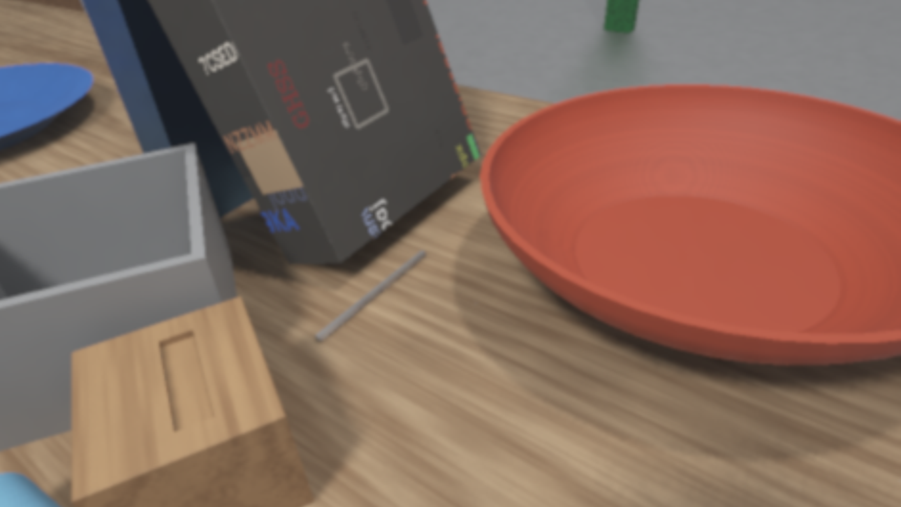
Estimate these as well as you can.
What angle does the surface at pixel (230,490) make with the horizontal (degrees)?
90
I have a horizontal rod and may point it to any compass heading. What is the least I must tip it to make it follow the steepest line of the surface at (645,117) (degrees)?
55
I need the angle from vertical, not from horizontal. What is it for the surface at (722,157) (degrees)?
52
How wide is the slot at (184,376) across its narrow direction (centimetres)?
1.2
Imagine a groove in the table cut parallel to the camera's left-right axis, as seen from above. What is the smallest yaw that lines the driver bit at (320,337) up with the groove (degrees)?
54
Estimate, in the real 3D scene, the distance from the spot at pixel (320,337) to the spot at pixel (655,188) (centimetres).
20.0
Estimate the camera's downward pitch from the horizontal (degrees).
36
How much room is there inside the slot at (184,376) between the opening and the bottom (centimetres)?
0.3
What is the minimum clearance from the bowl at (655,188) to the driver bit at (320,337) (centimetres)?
5.0
